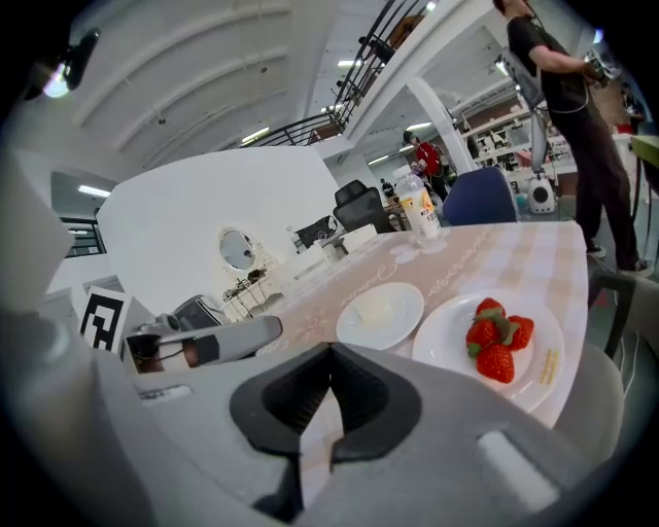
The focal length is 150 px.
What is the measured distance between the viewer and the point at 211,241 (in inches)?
69.31

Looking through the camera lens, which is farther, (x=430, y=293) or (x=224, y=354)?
(x=430, y=293)

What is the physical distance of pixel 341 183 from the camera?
14.698ft

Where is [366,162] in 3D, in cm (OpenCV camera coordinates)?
(121.1, -344.3, 461.4)

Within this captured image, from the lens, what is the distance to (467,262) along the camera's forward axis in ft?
0.716

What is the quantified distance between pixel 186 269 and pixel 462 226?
2.624 metres

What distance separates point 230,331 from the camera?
106 millimetres

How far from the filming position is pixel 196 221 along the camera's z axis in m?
1.667

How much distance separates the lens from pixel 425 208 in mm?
296

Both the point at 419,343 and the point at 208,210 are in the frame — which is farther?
the point at 208,210

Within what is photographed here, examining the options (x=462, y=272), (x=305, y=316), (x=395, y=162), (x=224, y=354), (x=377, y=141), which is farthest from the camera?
(x=395, y=162)

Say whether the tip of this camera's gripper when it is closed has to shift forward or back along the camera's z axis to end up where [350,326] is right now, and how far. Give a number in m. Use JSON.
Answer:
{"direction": "forward", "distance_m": 0.147}

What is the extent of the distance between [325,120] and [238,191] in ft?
11.512

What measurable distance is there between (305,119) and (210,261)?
13.499 feet

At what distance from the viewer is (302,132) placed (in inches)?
133.02

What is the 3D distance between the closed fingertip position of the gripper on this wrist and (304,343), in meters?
0.213

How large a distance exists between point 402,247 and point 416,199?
16.8 centimetres

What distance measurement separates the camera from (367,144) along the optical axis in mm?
3929

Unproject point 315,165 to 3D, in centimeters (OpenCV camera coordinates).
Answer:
(-20.9, -145.8, 205.3)

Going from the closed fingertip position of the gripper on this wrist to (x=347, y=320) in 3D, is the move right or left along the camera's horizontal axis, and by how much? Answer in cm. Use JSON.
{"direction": "right", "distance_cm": 3.9}

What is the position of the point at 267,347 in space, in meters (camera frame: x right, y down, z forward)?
(-0.154, 0.204, 0.343)

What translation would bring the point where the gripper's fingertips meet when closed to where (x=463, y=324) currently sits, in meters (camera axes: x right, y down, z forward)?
(0.157, 0.014, 0.030)

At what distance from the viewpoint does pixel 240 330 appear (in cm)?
11.1

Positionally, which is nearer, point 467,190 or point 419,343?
point 419,343

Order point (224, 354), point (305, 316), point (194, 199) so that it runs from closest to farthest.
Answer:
point (224, 354)
point (305, 316)
point (194, 199)

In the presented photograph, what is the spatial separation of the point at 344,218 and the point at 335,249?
35.2cm

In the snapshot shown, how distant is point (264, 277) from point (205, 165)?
1.835 metres
